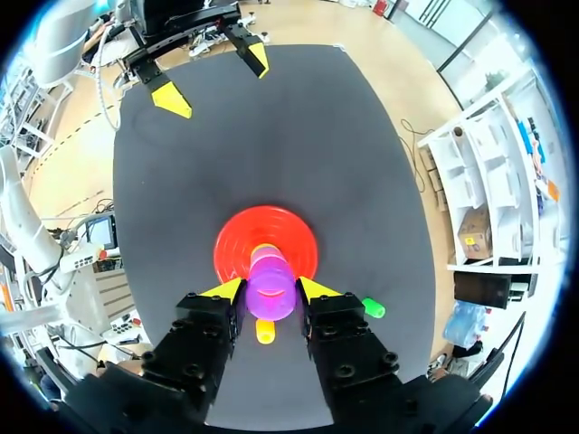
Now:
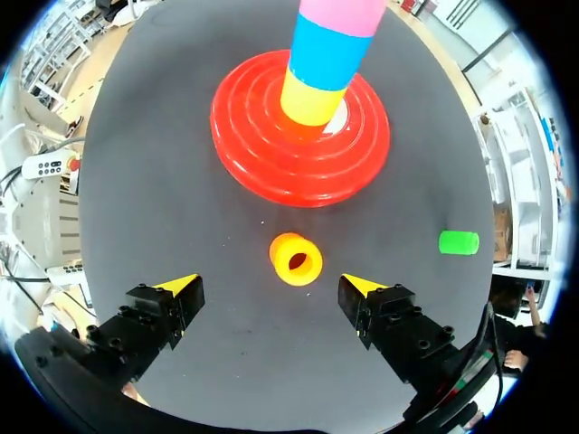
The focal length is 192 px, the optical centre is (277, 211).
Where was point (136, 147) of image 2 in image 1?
[173, 276]
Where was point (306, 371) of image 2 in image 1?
[285, 374]
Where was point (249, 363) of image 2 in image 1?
[255, 371]
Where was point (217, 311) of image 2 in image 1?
[237, 350]
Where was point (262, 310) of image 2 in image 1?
[258, 347]
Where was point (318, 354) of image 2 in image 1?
[289, 365]
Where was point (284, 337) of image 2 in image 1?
[270, 358]
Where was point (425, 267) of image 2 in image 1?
hidden
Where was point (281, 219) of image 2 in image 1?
hidden
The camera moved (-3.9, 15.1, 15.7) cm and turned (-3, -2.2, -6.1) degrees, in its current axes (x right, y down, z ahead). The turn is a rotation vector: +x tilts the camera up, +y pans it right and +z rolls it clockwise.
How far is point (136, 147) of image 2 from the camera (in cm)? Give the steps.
In image 1: (173, 276)
Lens distortion: too large to triangulate
Estimated depth ≈ 15.5 cm
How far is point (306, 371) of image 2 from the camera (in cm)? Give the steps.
In image 1: (285, 374)
Lens distortion: too large to triangulate
Estimated depth ≈ 14.9 cm
